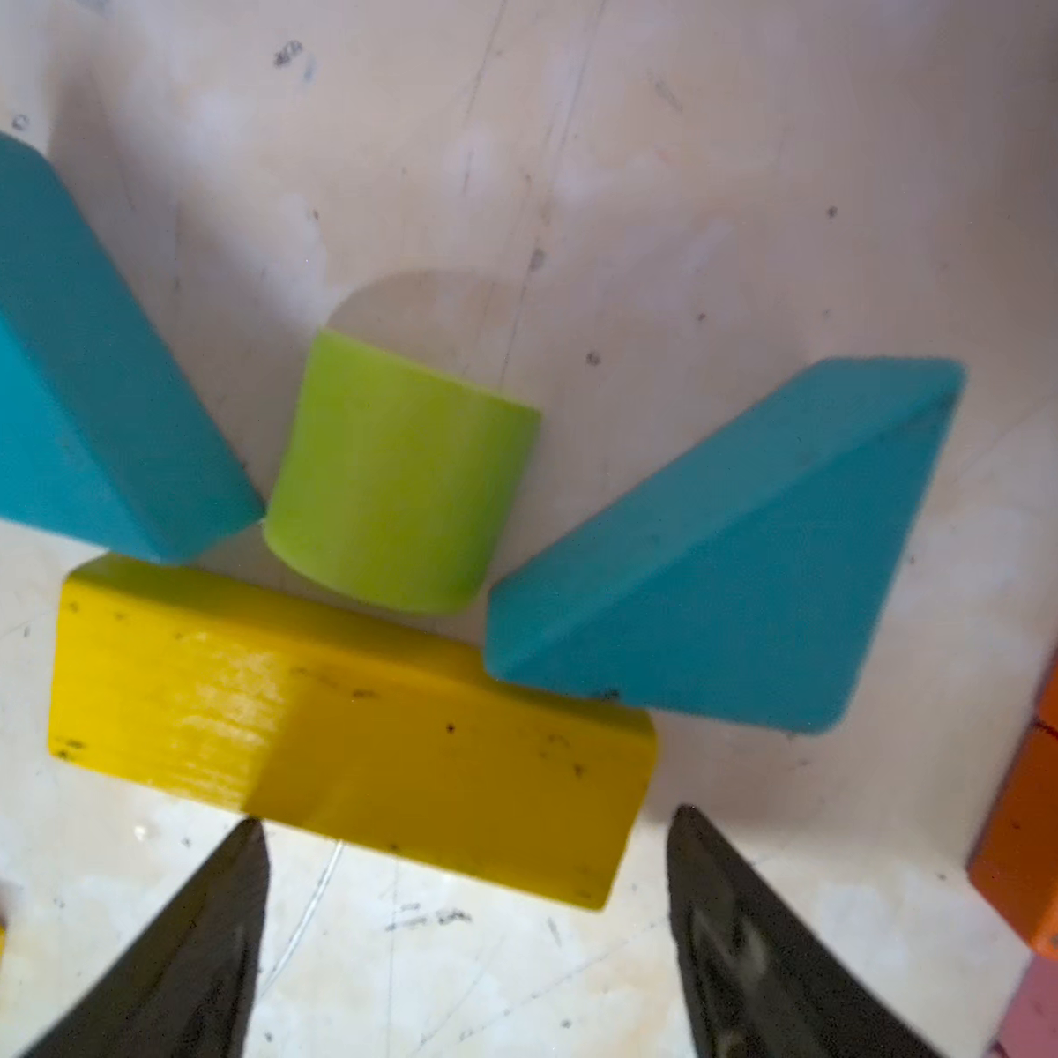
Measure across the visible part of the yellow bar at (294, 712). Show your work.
Actual size ≈ 8.8 cm
Endpoints: (56, 646), (640, 808)
Size in pixels = √((640 − 56)² + (808 − 646)²) = 606 px
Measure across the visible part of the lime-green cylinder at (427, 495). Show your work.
Actual size ≈ 3.2 cm
Endpoints: (288, 444), (503, 523)
Size in pixels = √((503 − 288)² + (523 − 444)²) = 229 px
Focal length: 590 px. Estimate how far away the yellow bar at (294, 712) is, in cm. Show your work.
Distance = focal length × actual size ÷ size in pixels = 590 × 8.8 ÷ 606 = 8.6 cm
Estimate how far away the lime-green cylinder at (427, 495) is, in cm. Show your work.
Distance = focal length × actual size ÷ size in pixels = 590 × 3.2 ÷ 229 = 8.2 cm
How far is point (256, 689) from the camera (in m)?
0.087
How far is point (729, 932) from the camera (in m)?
0.082
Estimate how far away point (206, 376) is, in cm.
9.4
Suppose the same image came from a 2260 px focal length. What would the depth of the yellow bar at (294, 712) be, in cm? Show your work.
Distance = focal length × actual size ÷ size in pixels = 2260 × 8.8 ÷ 606 = 32.8 cm
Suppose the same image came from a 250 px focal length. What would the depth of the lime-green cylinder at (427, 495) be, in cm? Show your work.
Distance = focal length × actual size ÷ size in pixels = 250 × 3.2 ÷ 229 = 3.5 cm
